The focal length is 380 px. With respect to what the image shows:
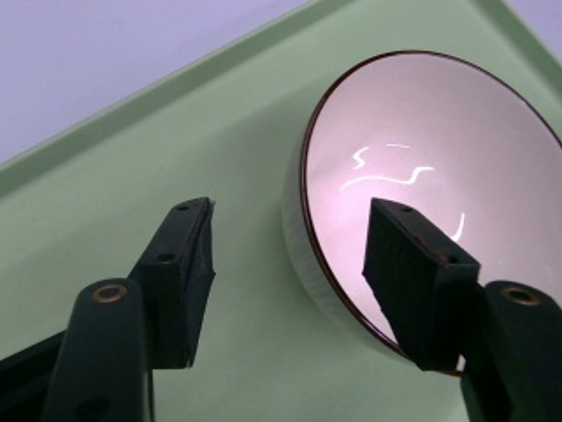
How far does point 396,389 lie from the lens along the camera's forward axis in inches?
6.92

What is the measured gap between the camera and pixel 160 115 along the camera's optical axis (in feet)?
0.584

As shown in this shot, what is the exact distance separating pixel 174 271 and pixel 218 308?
0.313ft

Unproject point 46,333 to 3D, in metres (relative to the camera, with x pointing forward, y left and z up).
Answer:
(0.139, 0.090, -0.047)

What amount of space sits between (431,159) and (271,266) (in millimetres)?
90

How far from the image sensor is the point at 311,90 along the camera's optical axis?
20.9 centimetres

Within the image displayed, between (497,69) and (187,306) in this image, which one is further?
(497,69)

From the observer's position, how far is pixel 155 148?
0.173m

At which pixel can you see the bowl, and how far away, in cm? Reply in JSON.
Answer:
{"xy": [450, 176], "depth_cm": 18.2}

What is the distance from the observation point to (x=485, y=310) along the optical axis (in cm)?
7.0

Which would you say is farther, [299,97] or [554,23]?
[554,23]

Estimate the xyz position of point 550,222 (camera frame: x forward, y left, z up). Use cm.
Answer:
(15.5, -10.4, -0.4)

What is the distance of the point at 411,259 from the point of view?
0.273 feet

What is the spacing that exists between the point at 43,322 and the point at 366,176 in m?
0.152

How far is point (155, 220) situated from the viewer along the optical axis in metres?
0.164

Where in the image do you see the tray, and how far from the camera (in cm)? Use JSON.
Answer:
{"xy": [13, 264], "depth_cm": 14.2}

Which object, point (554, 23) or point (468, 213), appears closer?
point (468, 213)

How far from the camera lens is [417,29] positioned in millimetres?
248

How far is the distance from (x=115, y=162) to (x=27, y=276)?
59 mm
